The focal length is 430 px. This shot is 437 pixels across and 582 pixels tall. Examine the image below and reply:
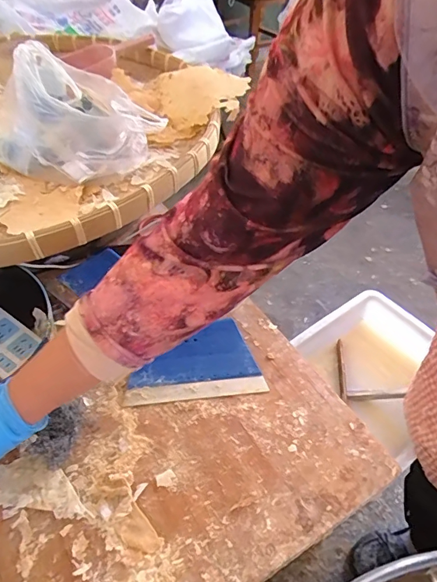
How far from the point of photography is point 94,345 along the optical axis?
0.365 metres

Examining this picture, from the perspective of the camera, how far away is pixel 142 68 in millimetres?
919

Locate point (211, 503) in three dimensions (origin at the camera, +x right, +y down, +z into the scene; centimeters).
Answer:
(-0.8, 25.0, 50.0)

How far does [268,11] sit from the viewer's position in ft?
7.718

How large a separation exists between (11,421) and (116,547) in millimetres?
193

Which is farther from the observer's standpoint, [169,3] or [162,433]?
[169,3]

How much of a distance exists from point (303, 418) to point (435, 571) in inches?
8.45

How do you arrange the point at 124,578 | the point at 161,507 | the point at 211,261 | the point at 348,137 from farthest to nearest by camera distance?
the point at 161,507 → the point at 124,578 → the point at 211,261 → the point at 348,137

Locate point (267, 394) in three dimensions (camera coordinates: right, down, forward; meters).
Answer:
(0.067, 0.145, 0.598)

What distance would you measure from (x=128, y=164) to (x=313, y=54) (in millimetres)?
459

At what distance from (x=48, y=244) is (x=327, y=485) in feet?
1.414

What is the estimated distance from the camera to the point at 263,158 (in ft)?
0.848

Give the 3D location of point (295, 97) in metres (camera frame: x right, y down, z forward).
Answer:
(0.040, -0.101, 0.232)

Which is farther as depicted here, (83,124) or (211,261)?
(83,124)

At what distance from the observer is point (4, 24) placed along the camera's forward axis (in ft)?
3.929

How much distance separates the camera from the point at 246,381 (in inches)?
23.98

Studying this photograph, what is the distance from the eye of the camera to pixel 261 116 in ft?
0.827

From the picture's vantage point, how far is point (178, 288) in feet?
1.141

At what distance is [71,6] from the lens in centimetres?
142.8

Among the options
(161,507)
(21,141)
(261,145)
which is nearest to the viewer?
(261,145)

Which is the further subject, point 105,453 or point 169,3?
point 169,3

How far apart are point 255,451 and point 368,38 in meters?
0.470

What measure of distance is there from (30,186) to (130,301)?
1.189 feet
